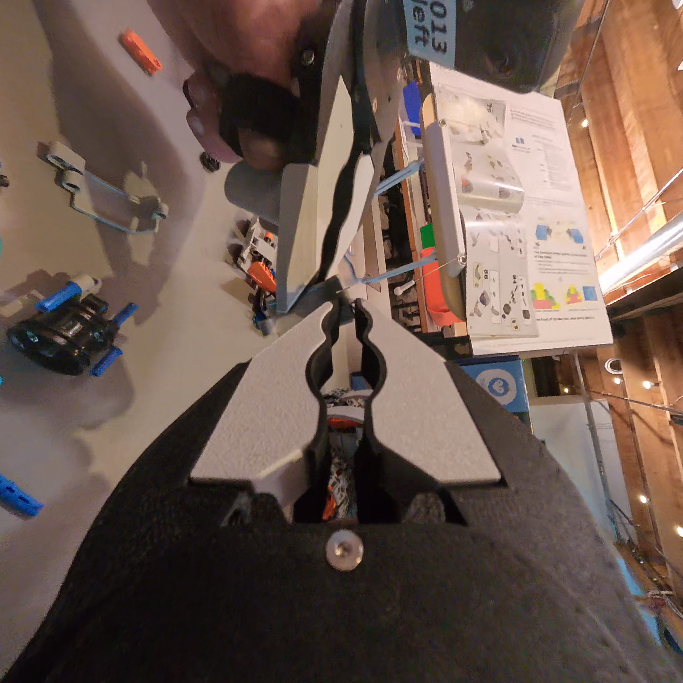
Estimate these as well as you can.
Any idea how far the blue pin at (10, 493) is from the booklet stand at (533, 220)?
around 593 mm
How distant is point (181, 361) from point (511, 190)?
around 475 mm
What's the camera depth reading for point (157, 628)?
around 43 mm
Okay, the blue pin at (10, 493) versus the booklet stand at (533, 220): which one's closer to the camera?
the blue pin
Which sits further from the lens, point (397, 225) or point (46, 129)?
point (397, 225)
What's the depth of point (181, 361) in this frame?
around 215 mm
